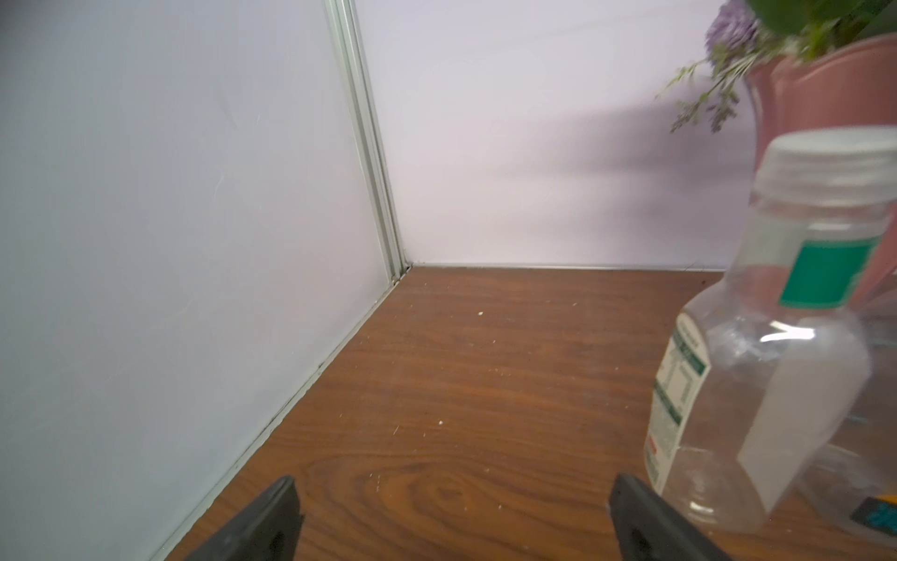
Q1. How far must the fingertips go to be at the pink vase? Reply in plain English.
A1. Straight-line range from the fingertips to the pink vase: 280 millimeters.

